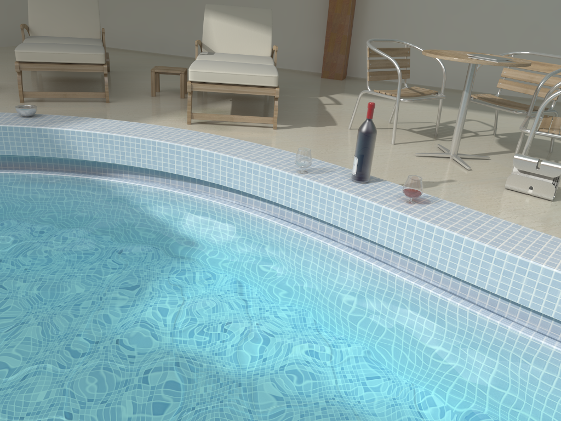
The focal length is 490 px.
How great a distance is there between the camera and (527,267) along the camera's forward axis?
1998 millimetres

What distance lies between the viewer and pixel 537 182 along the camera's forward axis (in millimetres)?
2889

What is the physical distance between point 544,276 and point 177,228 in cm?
184

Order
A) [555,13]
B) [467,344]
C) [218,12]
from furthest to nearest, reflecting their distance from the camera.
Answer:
1. [555,13]
2. [218,12]
3. [467,344]

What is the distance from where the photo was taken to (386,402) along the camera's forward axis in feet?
5.48

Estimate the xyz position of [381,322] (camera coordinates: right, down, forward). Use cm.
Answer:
(43, 48, 209)

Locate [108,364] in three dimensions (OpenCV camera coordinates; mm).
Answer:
(-617, 550, 1739)

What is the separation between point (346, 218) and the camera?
258cm

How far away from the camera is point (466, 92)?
3360mm

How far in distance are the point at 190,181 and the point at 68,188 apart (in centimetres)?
79

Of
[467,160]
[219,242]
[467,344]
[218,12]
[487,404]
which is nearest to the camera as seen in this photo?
[487,404]

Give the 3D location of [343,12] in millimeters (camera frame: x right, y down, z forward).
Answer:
(828, -2585, 6359)

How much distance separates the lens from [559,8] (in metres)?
5.87

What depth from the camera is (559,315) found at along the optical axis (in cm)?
197

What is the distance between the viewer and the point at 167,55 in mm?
7657

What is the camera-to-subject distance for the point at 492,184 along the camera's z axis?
3089 millimetres

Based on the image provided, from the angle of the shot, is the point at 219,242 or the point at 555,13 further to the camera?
the point at 555,13

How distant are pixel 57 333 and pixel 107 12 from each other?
23.4 feet

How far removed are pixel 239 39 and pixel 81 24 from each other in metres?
1.77

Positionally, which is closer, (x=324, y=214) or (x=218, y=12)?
(x=324, y=214)

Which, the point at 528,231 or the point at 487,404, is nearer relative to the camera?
the point at 487,404

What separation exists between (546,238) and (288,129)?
2258 mm

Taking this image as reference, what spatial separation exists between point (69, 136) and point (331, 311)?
219 centimetres
